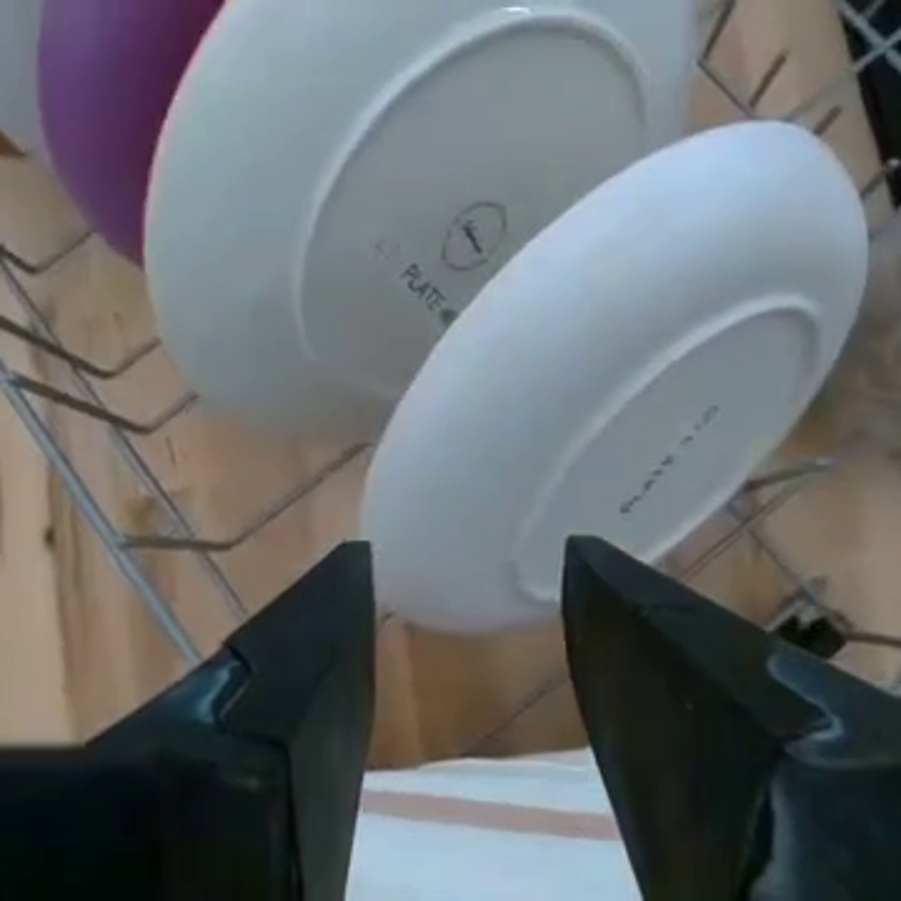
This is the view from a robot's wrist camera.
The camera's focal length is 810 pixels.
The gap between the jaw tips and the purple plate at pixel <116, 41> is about 196 mm.
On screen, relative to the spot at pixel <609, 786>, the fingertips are higher.
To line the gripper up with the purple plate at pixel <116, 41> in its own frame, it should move 86 mm to the left and 83 mm up.
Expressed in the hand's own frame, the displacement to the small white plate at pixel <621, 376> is 49 mm to the right, 1 mm up and 101 mm forward.
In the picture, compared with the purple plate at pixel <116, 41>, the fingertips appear lower.
